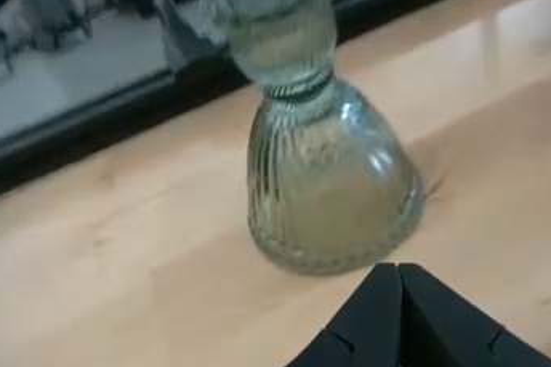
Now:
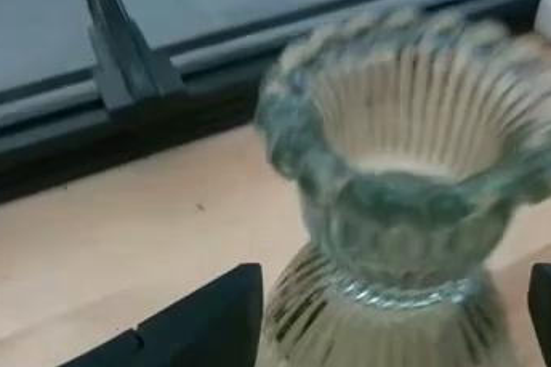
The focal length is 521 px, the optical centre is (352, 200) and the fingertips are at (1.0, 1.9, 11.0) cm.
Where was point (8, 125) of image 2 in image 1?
[109, 95]
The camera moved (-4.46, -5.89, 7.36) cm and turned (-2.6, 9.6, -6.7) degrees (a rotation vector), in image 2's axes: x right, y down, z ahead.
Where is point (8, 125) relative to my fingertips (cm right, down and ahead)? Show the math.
Same point in image 1: (109, 95)
Lens distortion: small
Corrected for the turn = (109, 95) rotated by (2.6, -9.6, 6.7) degrees = (6, 22)
Disparity in y = 22 - 125 = -103 px
Pixels from centre = 22 - 200 = -178 px
Depth = (focal length · move down - pixels from centre · move ahead) / disparity = (521 · (-5.89) - (-178) · 7.36) / (-103) = (-3068.69 - (-1310.08)) / (-103) = -1758.61 / (-103) = 17.1 cm
Right of the camera = (x - centre x) · depth / focal length = (8 - 352) · 17.1 / 521 = -11.3 cm
Down from the camera = (y - centre y) · depth / focal length = (125 - 200) · 17.1 / 521 = -2.5 cm
From the fingertips = (right, down, depth) - fingertips = (-11.3, -2.5, 17.1) - (1.0, 1.9, 11.0) = (-12.3, -4.4, 6.1) cm
Would closing now pinch that exact spot? no
